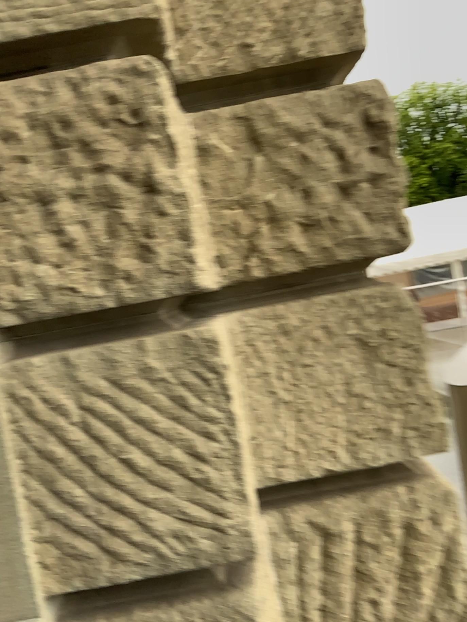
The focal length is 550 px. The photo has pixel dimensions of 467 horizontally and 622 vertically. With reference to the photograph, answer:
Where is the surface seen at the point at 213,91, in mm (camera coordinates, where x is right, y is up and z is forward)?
(-51, 565, 1400)

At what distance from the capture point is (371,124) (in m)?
1.33

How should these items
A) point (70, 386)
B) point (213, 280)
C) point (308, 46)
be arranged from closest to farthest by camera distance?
point (70, 386) → point (213, 280) → point (308, 46)

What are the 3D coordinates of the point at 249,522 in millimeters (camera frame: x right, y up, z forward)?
(29, -393, 1019)

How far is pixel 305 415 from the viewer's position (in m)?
1.37

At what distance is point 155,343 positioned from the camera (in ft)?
3.28

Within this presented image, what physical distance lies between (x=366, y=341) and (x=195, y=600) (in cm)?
70

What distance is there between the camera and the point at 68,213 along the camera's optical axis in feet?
3.26

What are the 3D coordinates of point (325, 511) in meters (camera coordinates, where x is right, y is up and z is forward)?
(0.23, -0.50, 1.37)

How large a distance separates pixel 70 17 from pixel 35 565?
1.00 metres

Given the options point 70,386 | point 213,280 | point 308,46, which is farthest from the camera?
point 308,46

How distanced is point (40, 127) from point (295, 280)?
2.39 ft

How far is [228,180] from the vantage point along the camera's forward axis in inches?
53.1

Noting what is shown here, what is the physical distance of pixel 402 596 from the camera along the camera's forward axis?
1375 mm

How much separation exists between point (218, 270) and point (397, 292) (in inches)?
18.4

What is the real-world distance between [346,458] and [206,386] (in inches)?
21.6

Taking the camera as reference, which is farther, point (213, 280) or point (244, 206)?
point (244, 206)

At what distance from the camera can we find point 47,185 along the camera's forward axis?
99cm

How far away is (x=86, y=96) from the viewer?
0.98 meters

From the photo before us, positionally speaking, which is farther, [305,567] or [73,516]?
[305,567]

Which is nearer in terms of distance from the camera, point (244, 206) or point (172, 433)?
point (172, 433)

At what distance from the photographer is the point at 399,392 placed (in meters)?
1.37

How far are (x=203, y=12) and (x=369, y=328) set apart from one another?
0.88 m
